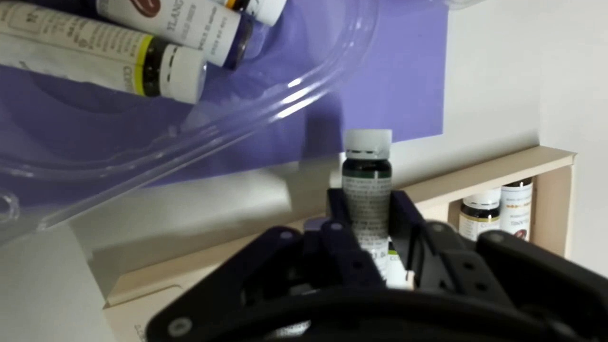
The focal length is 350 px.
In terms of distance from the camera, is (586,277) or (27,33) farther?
(27,33)

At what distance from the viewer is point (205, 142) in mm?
178

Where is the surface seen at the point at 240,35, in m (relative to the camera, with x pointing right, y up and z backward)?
(-0.026, 0.056, -0.143)

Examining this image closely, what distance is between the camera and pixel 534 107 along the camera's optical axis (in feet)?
0.789

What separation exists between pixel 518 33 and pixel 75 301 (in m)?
0.300

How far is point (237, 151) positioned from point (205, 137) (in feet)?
0.059

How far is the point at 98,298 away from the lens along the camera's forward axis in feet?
0.599

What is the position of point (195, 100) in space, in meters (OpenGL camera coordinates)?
(-0.044, 0.029, -0.139)

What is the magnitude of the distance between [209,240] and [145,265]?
0.035 m

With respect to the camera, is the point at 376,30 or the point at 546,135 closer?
the point at 376,30

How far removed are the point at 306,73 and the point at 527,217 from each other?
174mm

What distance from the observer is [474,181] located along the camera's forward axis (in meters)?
0.216

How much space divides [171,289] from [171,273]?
1.0 centimetres

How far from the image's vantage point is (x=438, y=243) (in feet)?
0.377

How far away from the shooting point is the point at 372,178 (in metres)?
0.155

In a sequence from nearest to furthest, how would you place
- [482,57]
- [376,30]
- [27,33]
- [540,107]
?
[27,33]
[376,30]
[482,57]
[540,107]

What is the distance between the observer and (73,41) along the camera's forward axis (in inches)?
4.92

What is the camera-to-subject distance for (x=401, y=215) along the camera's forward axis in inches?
5.80

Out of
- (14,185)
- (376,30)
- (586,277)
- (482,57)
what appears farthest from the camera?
(482,57)

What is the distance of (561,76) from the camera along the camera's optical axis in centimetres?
24.1

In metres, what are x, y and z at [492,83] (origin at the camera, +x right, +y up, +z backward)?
(0.121, 0.058, -0.224)

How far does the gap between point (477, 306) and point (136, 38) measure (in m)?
0.139

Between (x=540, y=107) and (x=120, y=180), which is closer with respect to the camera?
(x=120, y=180)
